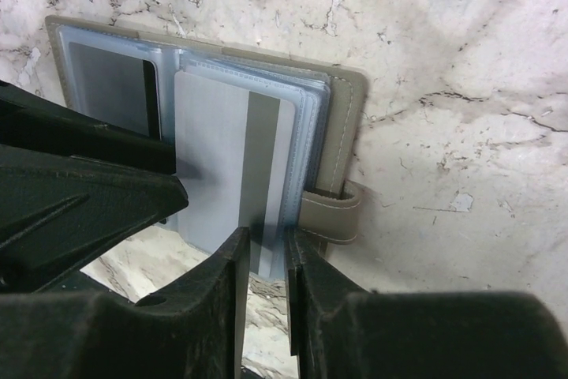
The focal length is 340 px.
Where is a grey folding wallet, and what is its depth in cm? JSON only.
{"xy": [254, 112], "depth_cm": 12.7}
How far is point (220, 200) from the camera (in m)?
0.153
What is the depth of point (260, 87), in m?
0.123
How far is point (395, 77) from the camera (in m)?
0.115
